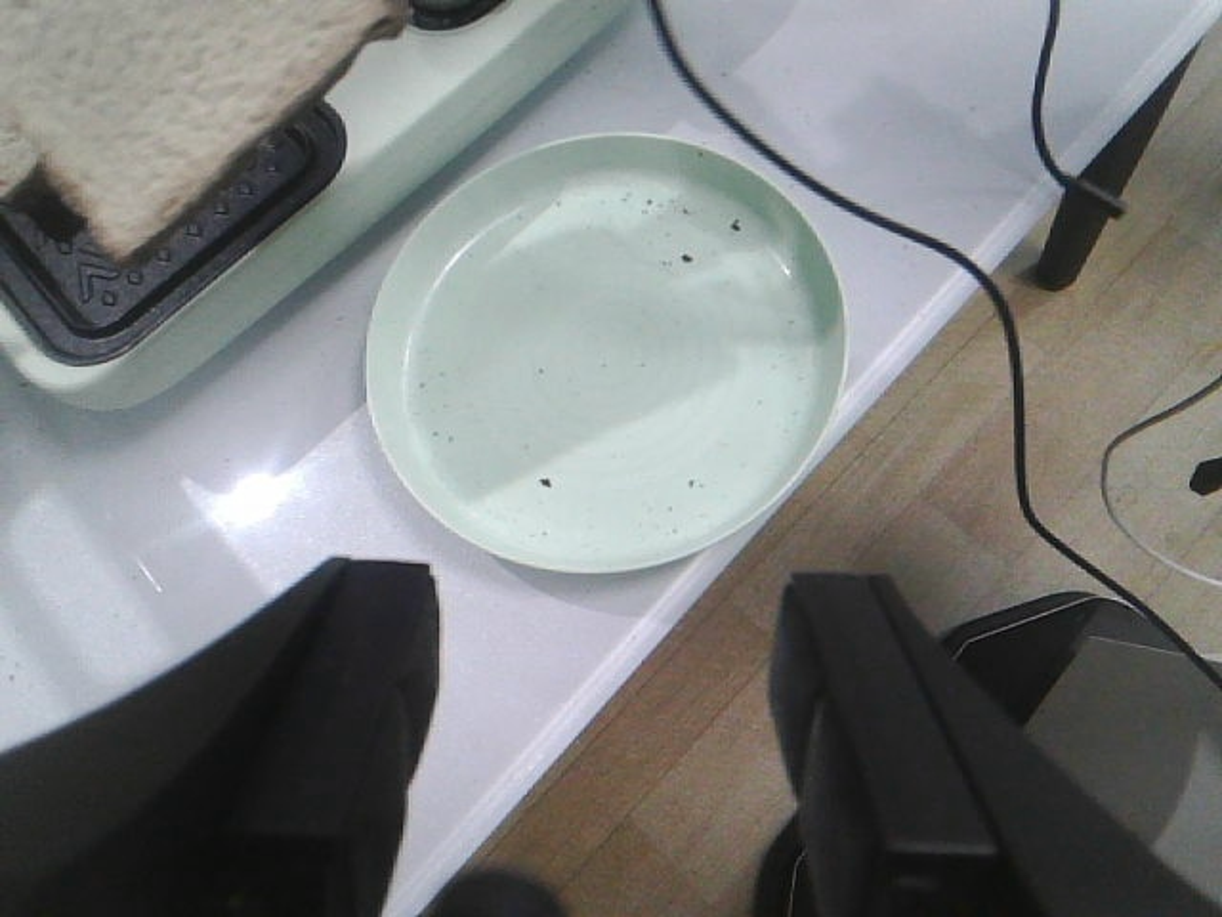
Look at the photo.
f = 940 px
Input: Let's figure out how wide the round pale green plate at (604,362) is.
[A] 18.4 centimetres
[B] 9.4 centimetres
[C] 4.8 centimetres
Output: [A]
